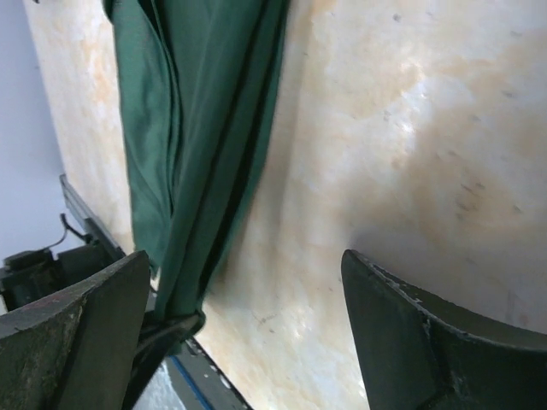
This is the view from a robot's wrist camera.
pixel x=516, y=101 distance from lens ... 9.3 centimeters
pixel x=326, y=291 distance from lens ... 17.1 centimeters
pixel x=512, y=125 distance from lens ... 9.5 centimeters
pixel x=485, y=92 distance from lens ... 9.8 centimeters
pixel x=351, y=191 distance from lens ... 14.2 centimeters
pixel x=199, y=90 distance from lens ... 16.1 centimeters
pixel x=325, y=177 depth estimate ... 15.2 centimeters
